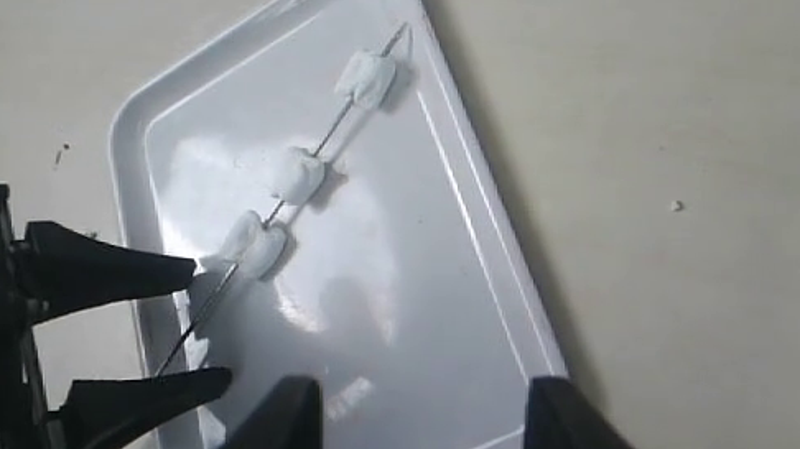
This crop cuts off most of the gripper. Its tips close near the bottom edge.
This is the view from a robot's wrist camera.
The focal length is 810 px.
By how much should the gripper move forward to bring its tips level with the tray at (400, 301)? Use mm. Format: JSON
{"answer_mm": 212}
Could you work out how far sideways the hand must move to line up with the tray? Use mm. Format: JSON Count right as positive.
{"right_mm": -9}
